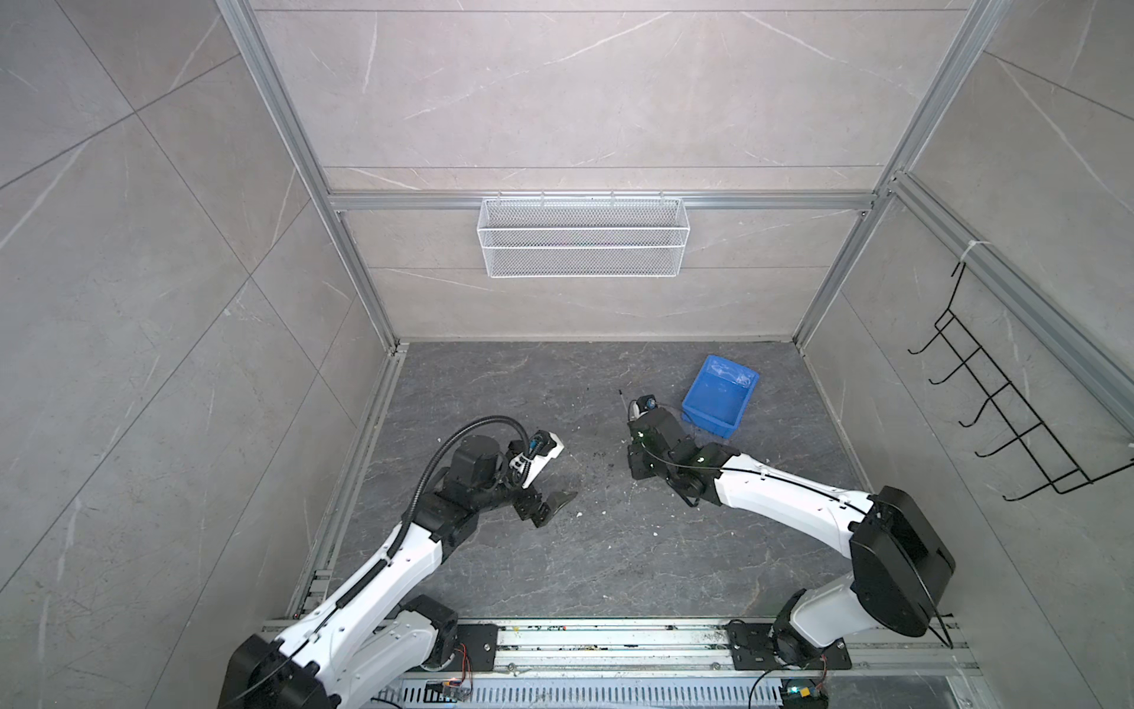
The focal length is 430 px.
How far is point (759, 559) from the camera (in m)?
0.850
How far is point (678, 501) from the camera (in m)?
0.926
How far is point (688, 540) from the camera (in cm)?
87.2
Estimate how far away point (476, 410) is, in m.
1.078
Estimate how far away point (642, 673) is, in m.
0.730
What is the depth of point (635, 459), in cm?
78.3
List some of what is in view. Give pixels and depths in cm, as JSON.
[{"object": "white wire mesh basket", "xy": [512, 244], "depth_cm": 90.1}]
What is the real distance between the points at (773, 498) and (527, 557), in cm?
51.2
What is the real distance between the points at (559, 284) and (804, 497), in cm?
79.0
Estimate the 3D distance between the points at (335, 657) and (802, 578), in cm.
79.3
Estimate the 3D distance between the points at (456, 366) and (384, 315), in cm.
24.9
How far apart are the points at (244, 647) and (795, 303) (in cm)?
128.9
